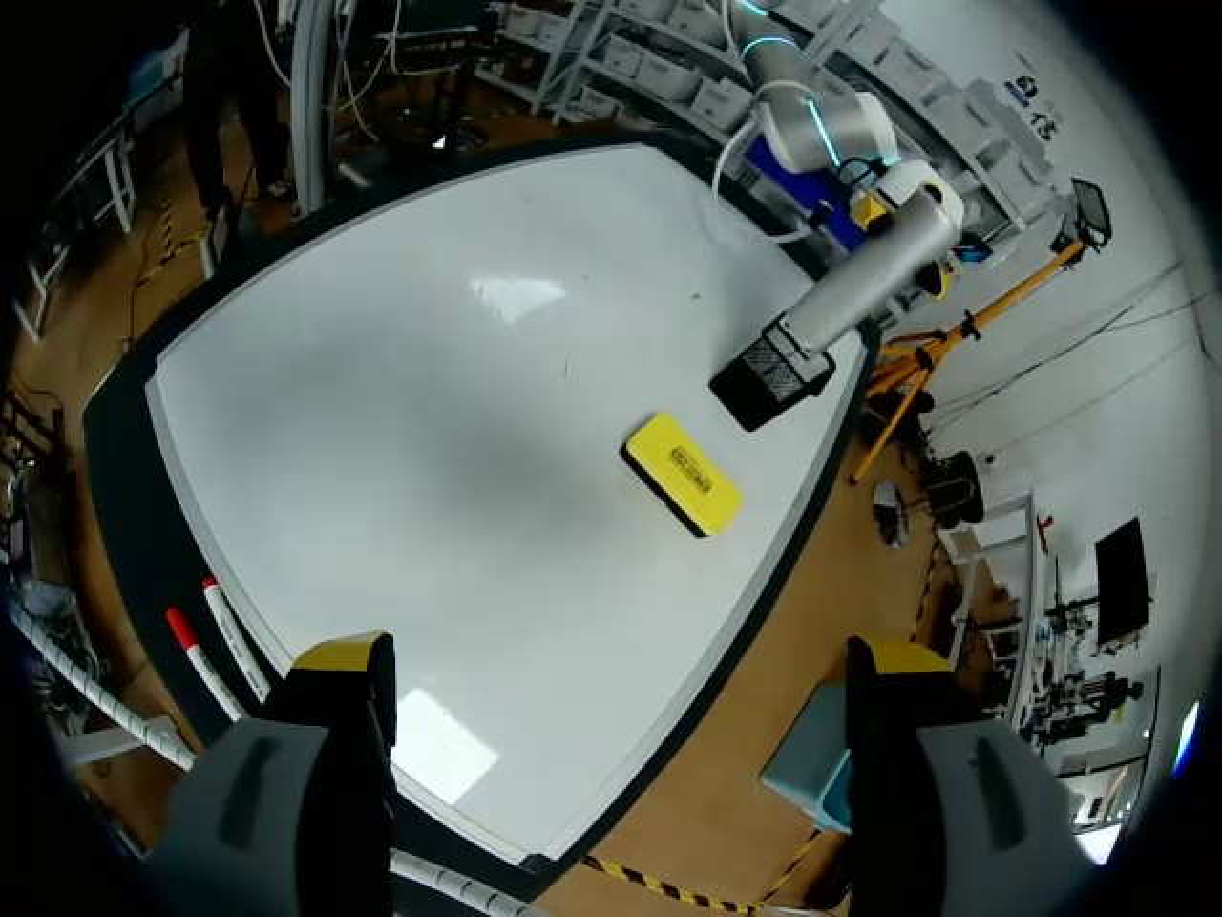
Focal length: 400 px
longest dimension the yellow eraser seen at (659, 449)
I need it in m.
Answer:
0.109 m
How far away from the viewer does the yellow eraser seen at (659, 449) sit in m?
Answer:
0.331 m
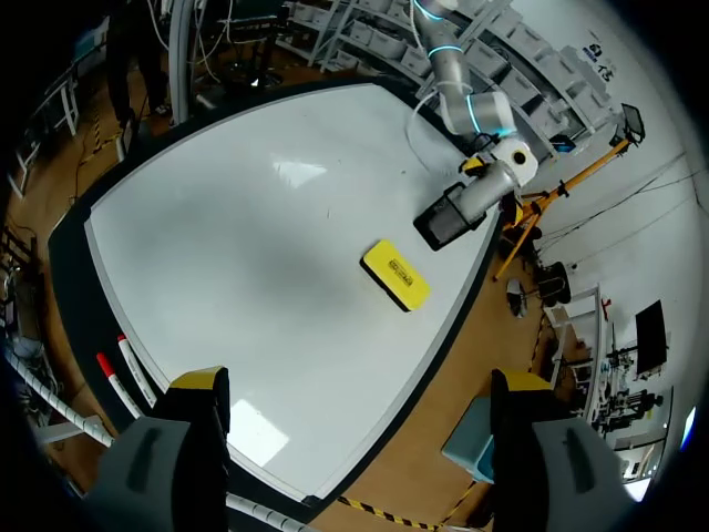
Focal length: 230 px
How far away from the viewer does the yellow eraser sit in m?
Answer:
0.331 m
